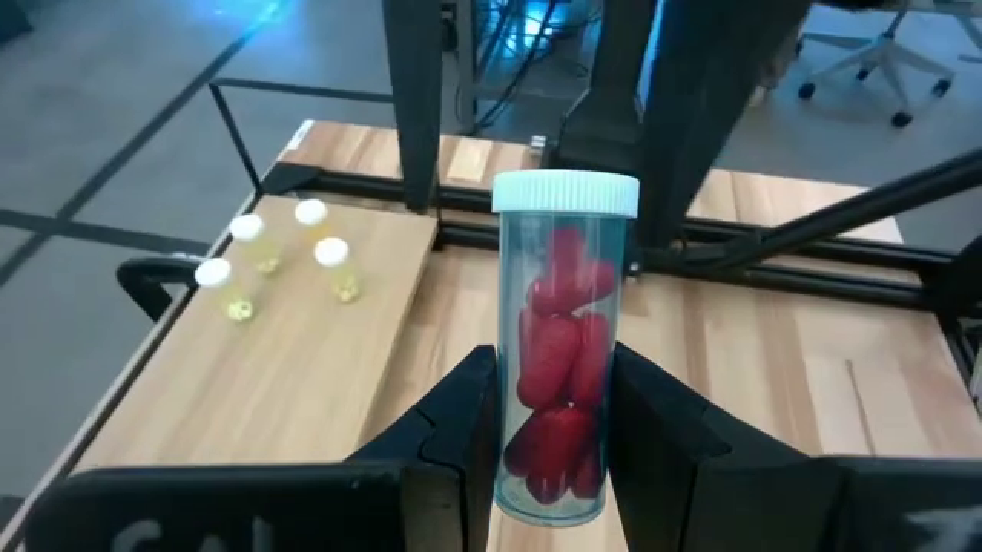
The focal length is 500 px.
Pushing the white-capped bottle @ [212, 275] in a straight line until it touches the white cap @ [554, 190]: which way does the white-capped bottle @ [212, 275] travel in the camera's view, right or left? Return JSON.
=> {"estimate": "right"}
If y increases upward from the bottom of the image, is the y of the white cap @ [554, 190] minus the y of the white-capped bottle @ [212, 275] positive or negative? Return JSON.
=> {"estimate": "positive"}
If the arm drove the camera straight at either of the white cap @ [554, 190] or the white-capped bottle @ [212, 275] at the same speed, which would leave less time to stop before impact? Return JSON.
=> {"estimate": "the white cap"}
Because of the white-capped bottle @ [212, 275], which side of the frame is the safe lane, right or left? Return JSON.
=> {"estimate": "right"}
